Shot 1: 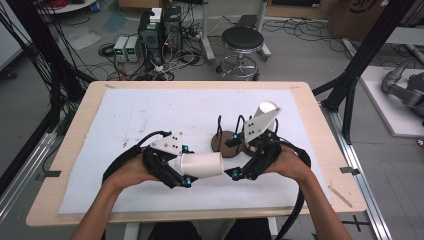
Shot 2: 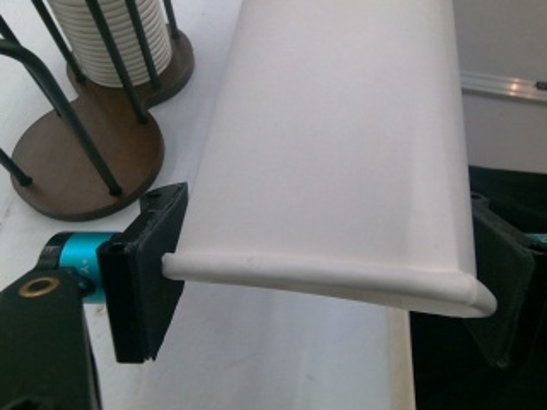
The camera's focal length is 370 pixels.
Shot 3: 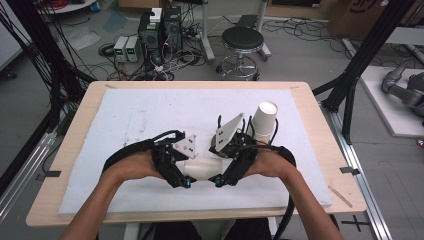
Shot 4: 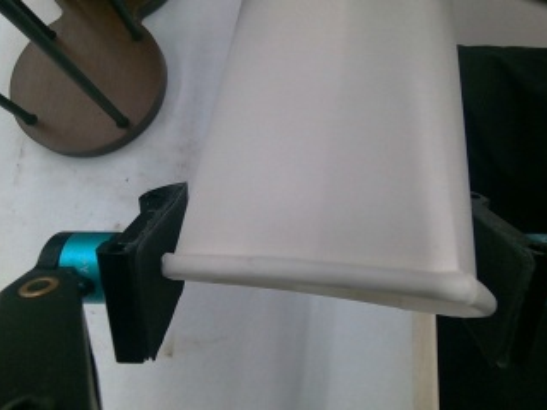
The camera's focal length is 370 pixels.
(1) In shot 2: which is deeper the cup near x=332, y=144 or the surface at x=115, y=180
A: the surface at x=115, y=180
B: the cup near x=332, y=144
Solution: A
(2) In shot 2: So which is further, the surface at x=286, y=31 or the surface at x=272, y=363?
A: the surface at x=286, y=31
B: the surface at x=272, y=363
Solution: B
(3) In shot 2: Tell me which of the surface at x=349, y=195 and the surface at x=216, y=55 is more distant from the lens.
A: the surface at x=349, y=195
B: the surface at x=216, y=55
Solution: B
